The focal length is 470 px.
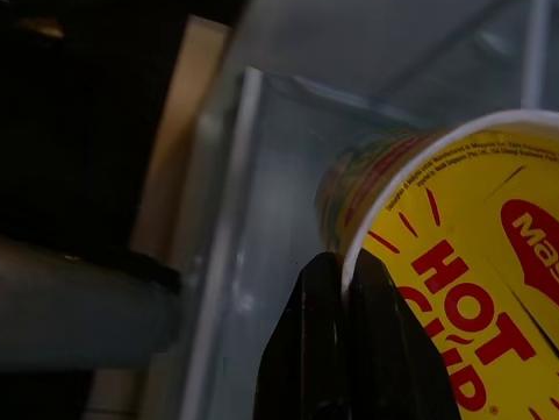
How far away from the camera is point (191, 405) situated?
386mm

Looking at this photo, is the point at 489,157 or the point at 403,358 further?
the point at 489,157

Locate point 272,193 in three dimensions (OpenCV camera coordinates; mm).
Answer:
(-7, -17, 478)

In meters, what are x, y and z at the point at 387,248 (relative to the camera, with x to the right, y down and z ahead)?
(0.029, 0.010, 0.127)

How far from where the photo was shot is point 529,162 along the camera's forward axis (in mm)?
113

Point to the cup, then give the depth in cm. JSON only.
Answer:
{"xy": [507, 261], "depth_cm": 12.5}

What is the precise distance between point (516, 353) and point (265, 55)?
323 millimetres

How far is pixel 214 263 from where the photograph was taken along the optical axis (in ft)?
1.391

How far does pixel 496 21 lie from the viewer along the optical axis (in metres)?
0.294

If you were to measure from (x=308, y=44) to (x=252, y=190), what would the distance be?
0.164m

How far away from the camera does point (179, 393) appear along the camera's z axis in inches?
15.39

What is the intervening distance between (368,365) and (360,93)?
0.386 meters

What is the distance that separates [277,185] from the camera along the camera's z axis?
1.573 feet

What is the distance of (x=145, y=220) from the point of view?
71.5 centimetres

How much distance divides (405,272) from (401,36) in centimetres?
24.9

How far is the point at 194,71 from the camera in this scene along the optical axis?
2.493 ft

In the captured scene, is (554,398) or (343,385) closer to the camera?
(343,385)
